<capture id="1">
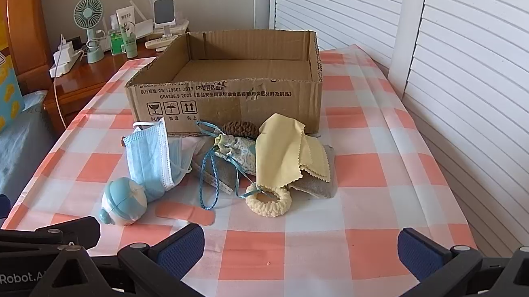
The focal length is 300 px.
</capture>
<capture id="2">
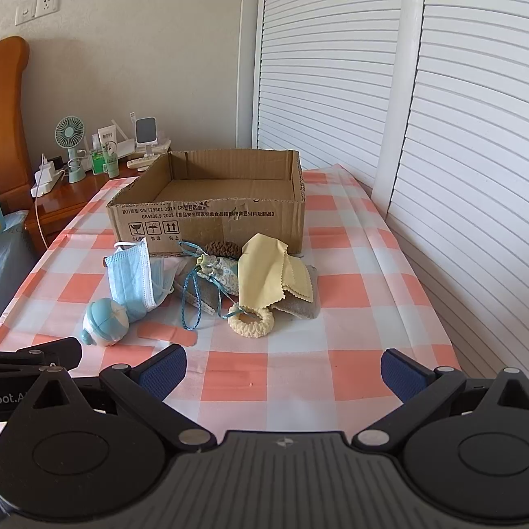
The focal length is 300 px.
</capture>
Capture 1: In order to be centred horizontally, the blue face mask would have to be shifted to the right.
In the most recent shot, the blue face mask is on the left.
